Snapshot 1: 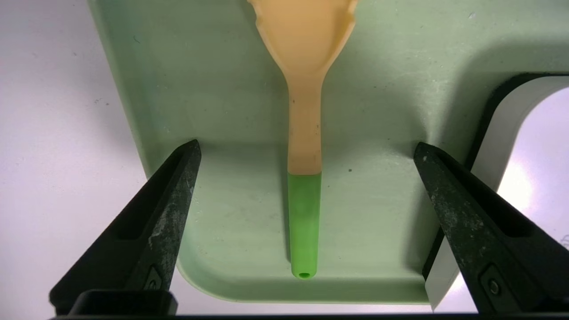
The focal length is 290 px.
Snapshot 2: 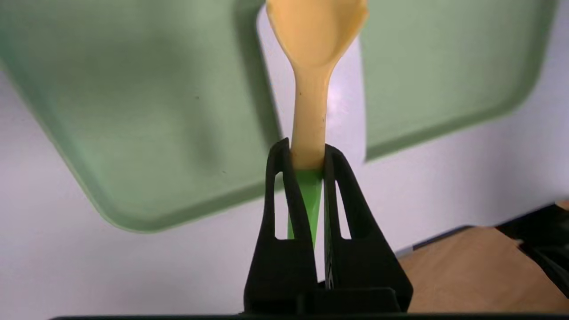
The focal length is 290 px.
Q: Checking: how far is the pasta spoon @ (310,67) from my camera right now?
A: About 11.2 centimetres.
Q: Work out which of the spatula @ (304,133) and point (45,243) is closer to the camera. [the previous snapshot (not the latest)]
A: The spatula @ (304,133).
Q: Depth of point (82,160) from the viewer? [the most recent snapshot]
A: About 18.9 centimetres.
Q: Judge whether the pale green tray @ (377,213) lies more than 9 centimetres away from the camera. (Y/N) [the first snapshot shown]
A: Y.
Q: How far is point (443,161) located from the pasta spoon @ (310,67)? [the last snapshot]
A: About 22.9 centimetres.
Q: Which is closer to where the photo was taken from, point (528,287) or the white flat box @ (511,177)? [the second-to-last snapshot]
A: Point (528,287).
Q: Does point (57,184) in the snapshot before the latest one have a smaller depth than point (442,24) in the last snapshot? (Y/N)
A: Y.
